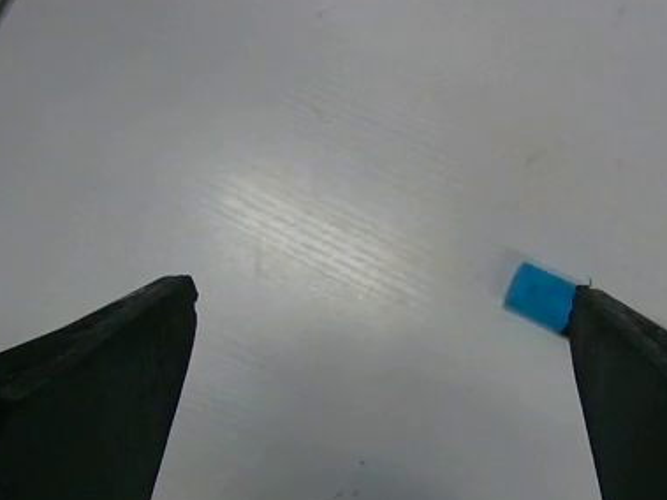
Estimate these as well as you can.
The z-distance from the camera to the blue highlighter at (542, 294) is 35 centimetres.
The spot at (527, 312) is at a depth of 35 centimetres.
From the lens, the spot at (51, 236) is about 37 centimetres away.
The spot at (551, 441) has a depth from the camera of 35 centimetres.
As far as I can tell, the spot at (106, 138) is 37 centimetres from the camera.
The straight-line distance between the spot at (551, 441) and the blue highlighter at (542, 294) is 8 centimetres.
The spot at (368, 314) lies at roughly 36 centimetres from the camera.
From the viewpoint of this photo, the spot at (442, 32) is 37 centimetres away.
